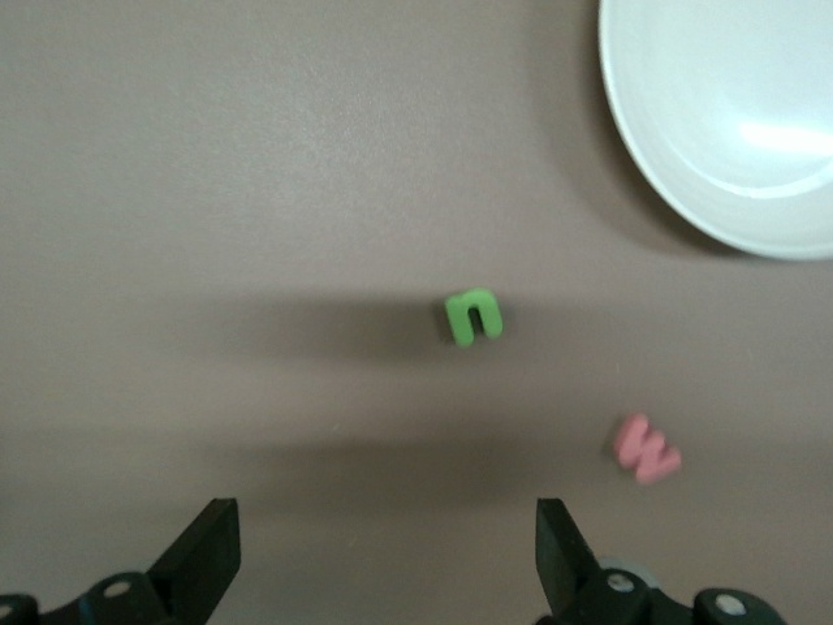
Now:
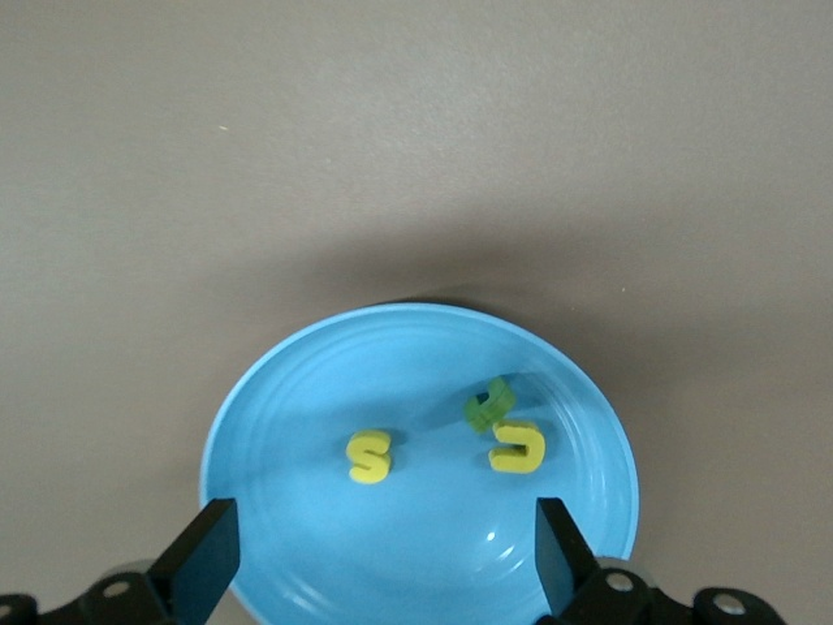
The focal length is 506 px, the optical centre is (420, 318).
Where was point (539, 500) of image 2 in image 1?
on the gripper
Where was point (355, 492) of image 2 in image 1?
out of view
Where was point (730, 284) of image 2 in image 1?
[58, 325]
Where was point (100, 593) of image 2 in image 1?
on the gripper
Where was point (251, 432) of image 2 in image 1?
out of view
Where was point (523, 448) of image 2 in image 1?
out of view
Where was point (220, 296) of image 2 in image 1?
out of view
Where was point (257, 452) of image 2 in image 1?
out of view
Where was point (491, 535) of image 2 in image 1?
out of view
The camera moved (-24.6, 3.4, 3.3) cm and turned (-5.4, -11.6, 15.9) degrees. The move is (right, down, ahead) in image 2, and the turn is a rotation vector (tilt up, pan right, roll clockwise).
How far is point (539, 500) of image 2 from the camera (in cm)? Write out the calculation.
In image 1: it moves with the camera, so can't triangulate
Depth by eye ~ 14.5 cm
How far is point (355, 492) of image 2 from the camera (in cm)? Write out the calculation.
In image 1: out of view, so can't triangulate
Depth by eye ~ 24.5 cm
